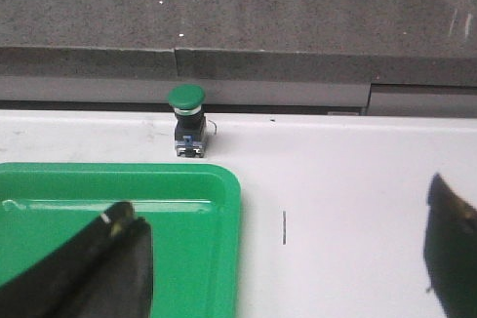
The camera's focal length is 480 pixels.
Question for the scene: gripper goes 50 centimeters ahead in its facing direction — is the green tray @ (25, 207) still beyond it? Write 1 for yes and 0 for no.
0

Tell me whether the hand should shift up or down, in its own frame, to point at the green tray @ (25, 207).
down

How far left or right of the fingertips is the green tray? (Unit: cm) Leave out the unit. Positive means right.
-25

